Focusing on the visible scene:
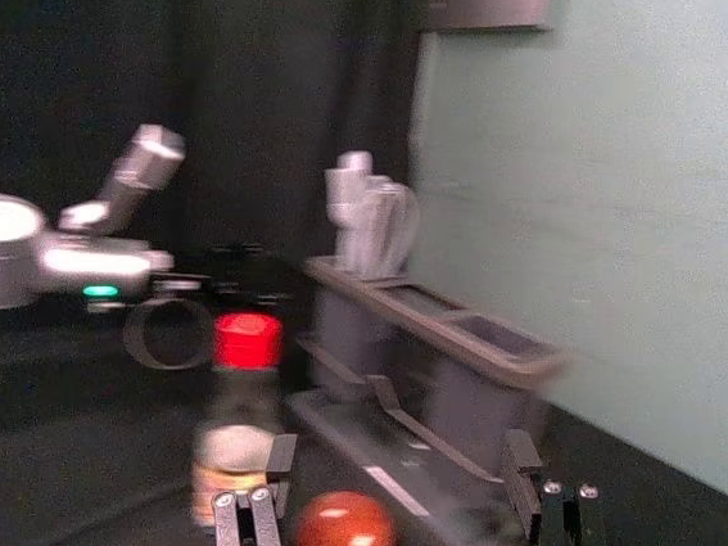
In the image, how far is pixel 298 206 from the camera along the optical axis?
1043 millimetres

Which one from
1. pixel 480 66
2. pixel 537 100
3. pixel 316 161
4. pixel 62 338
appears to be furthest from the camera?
pixel 316 161

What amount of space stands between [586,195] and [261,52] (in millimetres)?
618

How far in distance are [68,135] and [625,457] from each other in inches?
34.69

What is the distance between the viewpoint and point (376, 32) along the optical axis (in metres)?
0.972

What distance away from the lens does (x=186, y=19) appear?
817 mm

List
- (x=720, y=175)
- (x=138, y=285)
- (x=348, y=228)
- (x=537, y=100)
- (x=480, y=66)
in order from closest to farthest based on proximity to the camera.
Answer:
(x=348, y=228) < (x=138, y=285) < (x=720, y=175) < (x=537, y=100) < (x=480, y=66)

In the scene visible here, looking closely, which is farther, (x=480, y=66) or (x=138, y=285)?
(x=480, y=66)

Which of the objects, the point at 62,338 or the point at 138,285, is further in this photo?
the point at 62,338

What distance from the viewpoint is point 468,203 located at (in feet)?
3.285

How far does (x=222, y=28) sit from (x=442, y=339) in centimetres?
74.7

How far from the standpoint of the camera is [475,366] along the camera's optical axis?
12.92 inches

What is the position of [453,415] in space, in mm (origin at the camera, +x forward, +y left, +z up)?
(359, -64, -101)

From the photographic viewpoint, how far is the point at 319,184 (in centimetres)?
104.2

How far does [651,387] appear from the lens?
795 millimetres

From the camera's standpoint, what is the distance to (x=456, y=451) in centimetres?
36.0

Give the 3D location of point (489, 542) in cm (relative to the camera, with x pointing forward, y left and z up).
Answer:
(36.4, -9.0, -19.3)

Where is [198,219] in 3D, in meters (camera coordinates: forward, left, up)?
(0.962, 0.315, 0.103)

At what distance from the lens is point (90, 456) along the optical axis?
16.23 inches

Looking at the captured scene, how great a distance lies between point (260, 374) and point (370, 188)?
0.722 feet

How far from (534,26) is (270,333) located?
78.3 centimetres

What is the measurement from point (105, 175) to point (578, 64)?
800mm

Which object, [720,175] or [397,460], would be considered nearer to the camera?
[397,460]
